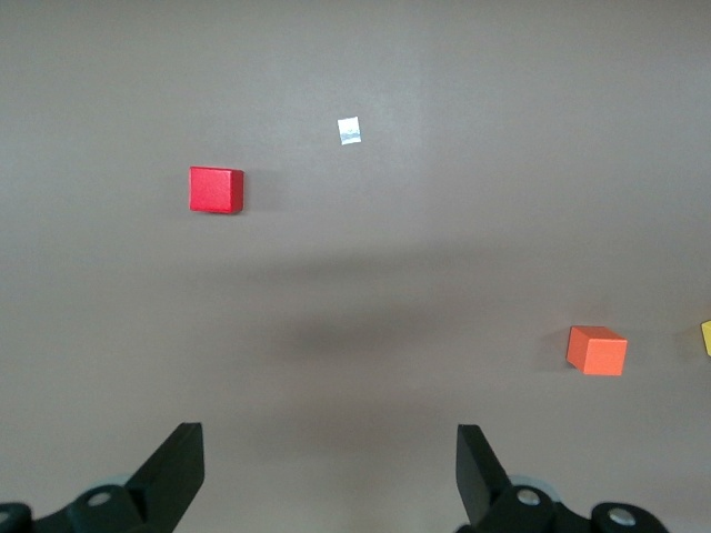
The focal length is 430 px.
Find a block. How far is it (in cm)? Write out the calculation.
Location: (596, 349)
Opposite edges: (593, 374), (600, 326)
Apparent size = sqrt((600 - 593)**2 + (374 - 326)**2) = 49 px
Physical size ~ 6.5 cm
Depth = focal length * physical size / apparent size = 430 * 6.5 / 49 = 57.0 cm
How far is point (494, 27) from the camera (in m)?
0.50
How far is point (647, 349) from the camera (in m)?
0.59
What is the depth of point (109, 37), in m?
0.50
